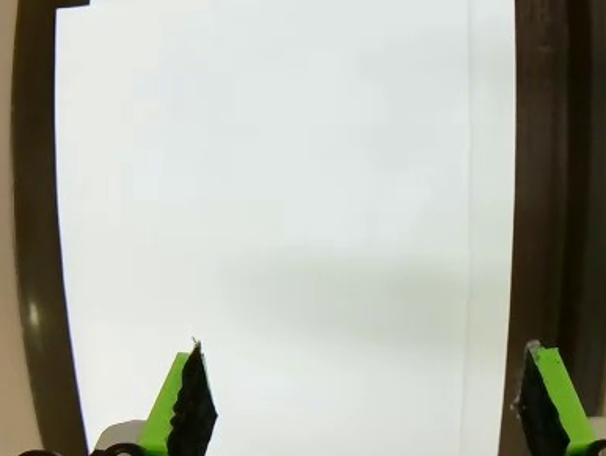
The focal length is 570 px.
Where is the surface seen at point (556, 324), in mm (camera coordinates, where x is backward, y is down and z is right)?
(-215, 41, 103)

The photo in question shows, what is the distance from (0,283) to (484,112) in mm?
296

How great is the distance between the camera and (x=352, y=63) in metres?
0.228

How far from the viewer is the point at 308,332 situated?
0.827 ft

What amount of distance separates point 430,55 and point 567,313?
119 mm

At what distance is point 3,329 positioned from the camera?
0.328 metres

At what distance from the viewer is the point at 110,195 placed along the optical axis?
27.6 centimetres

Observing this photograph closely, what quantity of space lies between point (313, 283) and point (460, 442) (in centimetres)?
9.8

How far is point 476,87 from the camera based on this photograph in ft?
0.699

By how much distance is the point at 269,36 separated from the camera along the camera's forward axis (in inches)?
9.37

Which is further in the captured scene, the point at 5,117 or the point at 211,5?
the point at 5,117

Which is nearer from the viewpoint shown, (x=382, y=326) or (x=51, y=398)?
(x=382, y=326)

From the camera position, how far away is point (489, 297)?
8.81 inches

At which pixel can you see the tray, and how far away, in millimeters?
[595,112], 189 millimeters

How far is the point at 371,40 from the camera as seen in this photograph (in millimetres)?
224

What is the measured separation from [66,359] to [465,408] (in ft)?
0.700

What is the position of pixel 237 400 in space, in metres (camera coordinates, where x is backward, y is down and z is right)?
(-0.270, 0.084, -0.033)
